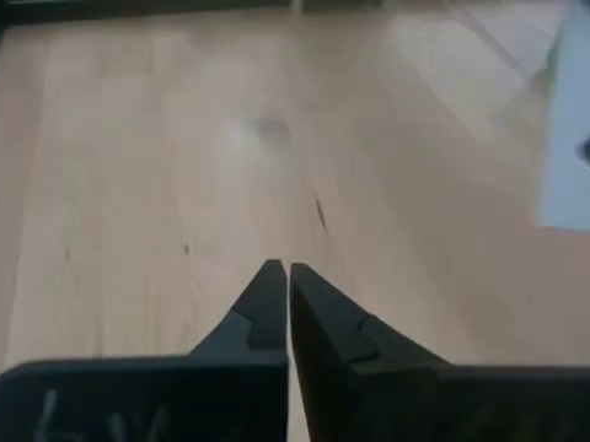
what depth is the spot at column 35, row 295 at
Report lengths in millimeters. It's about 203 millimeters away.
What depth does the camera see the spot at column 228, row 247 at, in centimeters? Roughly 23.6 centimeters from the viewpoint.
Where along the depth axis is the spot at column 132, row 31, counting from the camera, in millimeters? The camera is 373 millimeters from the spot at column 132, row 31.
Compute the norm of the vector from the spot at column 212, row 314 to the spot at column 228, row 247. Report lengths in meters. Looks like 0.044 meters.
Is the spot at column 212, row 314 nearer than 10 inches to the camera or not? yes
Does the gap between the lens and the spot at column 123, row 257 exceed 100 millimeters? yes
